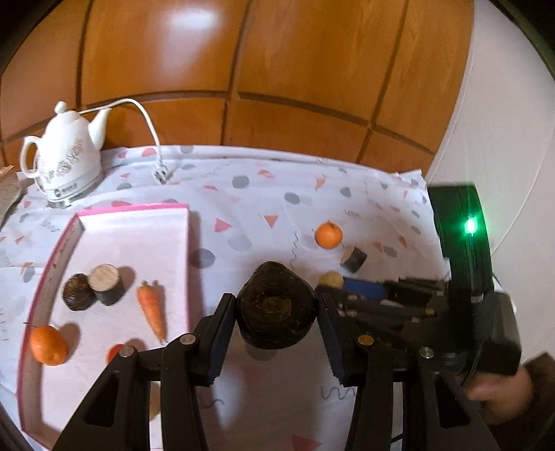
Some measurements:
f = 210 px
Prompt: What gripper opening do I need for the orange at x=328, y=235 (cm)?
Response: 3.8

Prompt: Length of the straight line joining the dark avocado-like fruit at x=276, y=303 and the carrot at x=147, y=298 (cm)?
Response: 13.3

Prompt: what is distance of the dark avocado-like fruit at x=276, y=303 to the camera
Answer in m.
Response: 0.109

